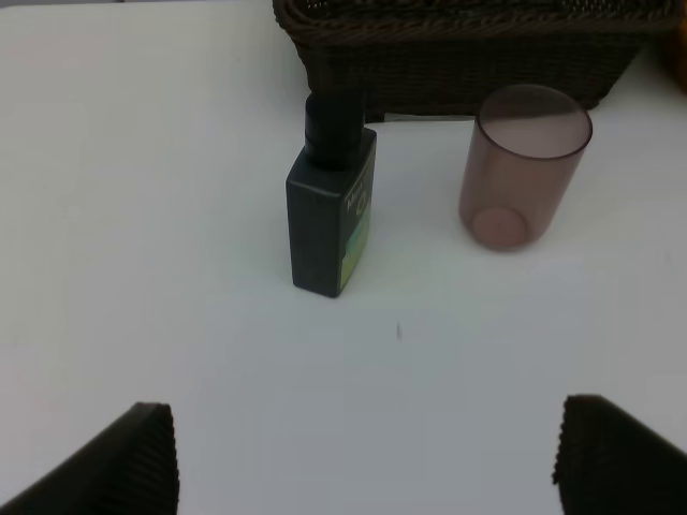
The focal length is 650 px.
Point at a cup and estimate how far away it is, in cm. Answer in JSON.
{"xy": [523, 172], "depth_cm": 38.0}
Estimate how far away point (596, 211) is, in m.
0.478
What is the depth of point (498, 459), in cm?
36.0
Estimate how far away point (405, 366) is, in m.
0.394
